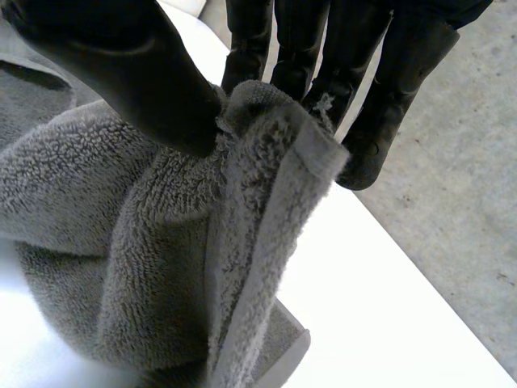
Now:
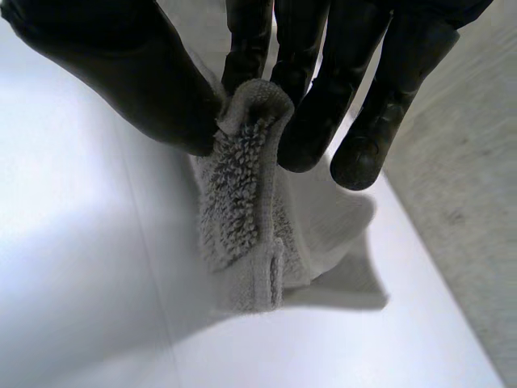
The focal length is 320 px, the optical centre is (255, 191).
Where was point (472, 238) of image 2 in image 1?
[424, 216]
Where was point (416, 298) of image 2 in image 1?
[388, 279]
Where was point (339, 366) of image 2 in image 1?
[332, 350]
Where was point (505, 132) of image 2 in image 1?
[428, 121]
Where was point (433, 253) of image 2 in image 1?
[395, 236]
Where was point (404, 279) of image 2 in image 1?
[374, 264]
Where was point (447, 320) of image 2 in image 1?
[419, 292]
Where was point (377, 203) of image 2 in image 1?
[337, 202]
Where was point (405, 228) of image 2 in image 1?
[367, 219]
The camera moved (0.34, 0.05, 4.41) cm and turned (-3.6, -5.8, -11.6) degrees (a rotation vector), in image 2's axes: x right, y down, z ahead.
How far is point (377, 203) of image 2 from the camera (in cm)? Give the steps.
Match in image 1: (337, 202)
Lens distortion: small
Without the rotation = (337, 202) rotated by (3.6, 5.8, 11.6) degrees = (370, 202)
Parallax in x = 370 − 377 = -7 px, too small to triangulate
Depth ≈ 55.8 cm
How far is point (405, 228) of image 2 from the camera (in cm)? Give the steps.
Match in image 1: (367, 219)
Lens distortion: small
Without the rotation = (367, 219) rotated by (3.6, 5.8, 11.6) degrees = (398, 226)
Parallax in x = 398 − 405 = -7 px, too small to triangulate
Depth ≈ 58.6 cm
